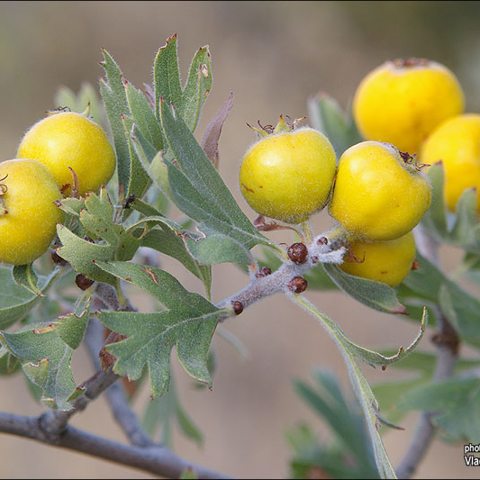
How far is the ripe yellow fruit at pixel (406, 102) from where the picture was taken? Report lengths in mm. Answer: 180
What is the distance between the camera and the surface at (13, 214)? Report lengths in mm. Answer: 121
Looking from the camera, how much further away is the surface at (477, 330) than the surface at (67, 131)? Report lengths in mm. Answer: 57
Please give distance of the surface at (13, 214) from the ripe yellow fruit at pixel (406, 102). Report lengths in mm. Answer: 88
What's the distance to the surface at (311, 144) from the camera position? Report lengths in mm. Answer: 125
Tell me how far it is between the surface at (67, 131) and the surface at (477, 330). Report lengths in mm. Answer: 96
